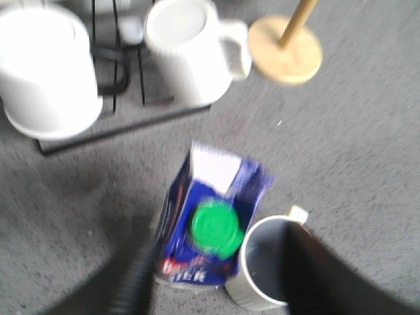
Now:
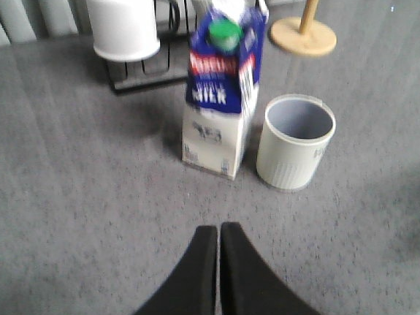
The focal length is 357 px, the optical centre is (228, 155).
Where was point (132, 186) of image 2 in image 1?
out of view
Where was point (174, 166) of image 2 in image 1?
hidden
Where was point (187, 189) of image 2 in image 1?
out of view
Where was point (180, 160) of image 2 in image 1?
hidden
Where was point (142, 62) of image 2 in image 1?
hidden
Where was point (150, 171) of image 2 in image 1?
hidden
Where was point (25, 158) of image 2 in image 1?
out of view
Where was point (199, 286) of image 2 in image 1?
on the gripper
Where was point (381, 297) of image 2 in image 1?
out of view
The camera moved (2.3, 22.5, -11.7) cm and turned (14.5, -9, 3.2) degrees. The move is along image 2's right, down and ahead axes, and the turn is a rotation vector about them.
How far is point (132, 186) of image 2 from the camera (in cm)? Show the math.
Match in image 1: out of view, so can't triangulate
Depth: about 45.1 cm
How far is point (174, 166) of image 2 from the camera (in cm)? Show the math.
Match in image 1: hidden, so can't triangulate
Depth: about 47.8 cm
